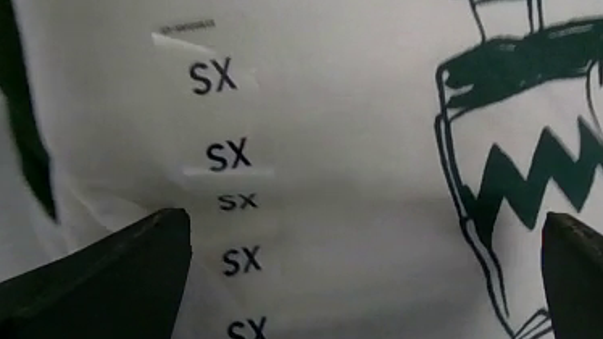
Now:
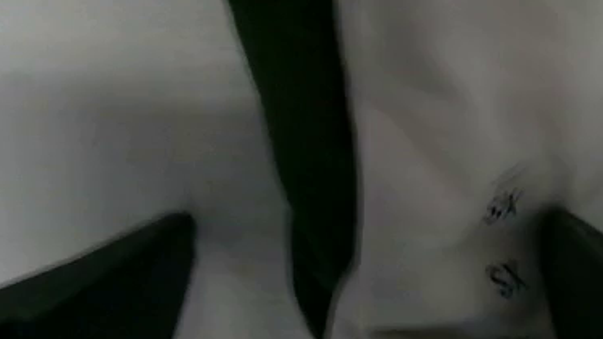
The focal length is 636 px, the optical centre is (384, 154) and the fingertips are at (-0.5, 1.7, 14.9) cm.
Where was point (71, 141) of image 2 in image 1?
out of view
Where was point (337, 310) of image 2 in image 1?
[56, 182]
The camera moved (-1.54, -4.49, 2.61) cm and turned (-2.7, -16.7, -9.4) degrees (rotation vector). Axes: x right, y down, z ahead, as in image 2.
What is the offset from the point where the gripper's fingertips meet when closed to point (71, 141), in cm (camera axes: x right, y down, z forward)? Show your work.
Match in image 1: out of view, so can't triangulate
Depth ≈ 13.9 cm
Right of the camera = (x − centre x) × depth ÷ focal length = (71 − 384) × 13.9 ÷ 636 = -6.8 cm
Down from the camera = (y − centre y) × depth ÷ focal length = (141 − 154) × 13.9 ÷ 636 = -0.3 cm
From the fingertips = (right, down, depth) − fingertips = (-6.8, -0.3, 13.9) − (-0.5, 1.7, 14.9) = (-6.3, -2.0, -1.0) cm
Would the fingertips close on that exact spot? no
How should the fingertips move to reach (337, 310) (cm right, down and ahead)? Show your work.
Match in image 1: (56, 182)
Lens distortion: small
Without the rotation = (56, 182) rotated by (2.7, 16.7, 9.4) degrees = (267, 116)
Shift in y = 116 − 310 = -194 px
Pixels from centre = 116 − 154 = -38 px
Depth = (focal length × move down − pixels from centre × move ahead) ÷ shift = (636 × (-4.49) − (-38) × 2.61) ÷ (-194) = (-2855.64 − (-99.18)) ÷ (-194) = -2756.46 ÷ (-194) = 14.2 cm
Right of the camera = (x − centre x) × depth ÷ focal length = (337 − 384) × 14.2 ÷ 636 = -1.0 cm
Down from the camera = (y − centre y) × depth ÷ focal length = (310 − 154) × 14.2 ÷ 636 = 3.5 cm
From the fingertips = (right, down, depth) − fingertips = (-1.0, 3.5, 14.2) − (-0.5, 1.7, 14.9) = (-0.5, 1.8, -0.7) cm
Would the fingertips close on that exact spot? yes
